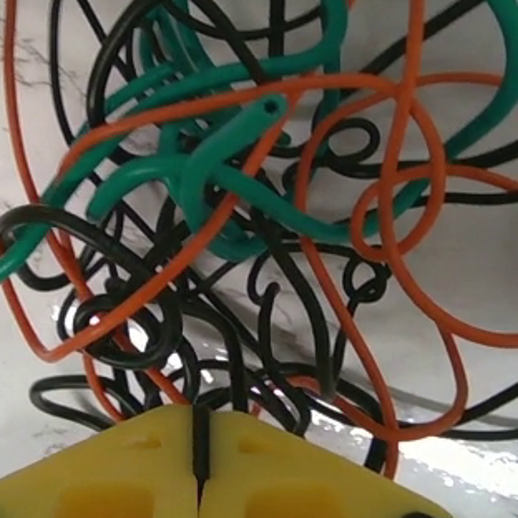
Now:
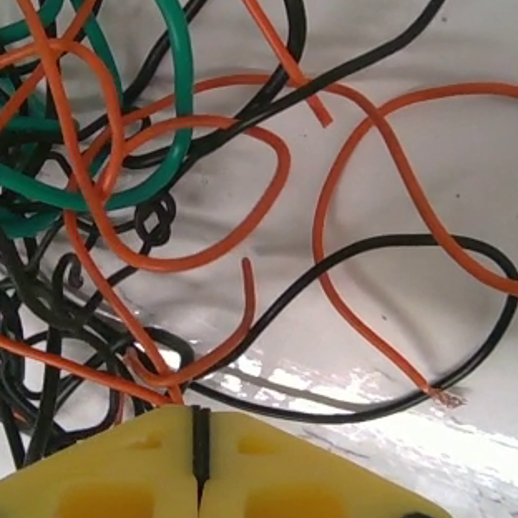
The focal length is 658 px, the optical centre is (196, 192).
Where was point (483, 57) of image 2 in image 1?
out of view
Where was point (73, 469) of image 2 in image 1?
on the gripper
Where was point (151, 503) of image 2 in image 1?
on the gripper
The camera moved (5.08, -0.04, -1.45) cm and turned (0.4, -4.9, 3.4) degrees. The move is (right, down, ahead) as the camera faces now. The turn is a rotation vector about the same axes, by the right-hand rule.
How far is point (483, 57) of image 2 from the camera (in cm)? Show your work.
In image 1: out of view, so can't triangulate
Depth ≈ 10.7 cm
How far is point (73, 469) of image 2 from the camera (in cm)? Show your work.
In image 1: it moves with the camera, so can't triangulate
Depth ≈ 7.2 cm
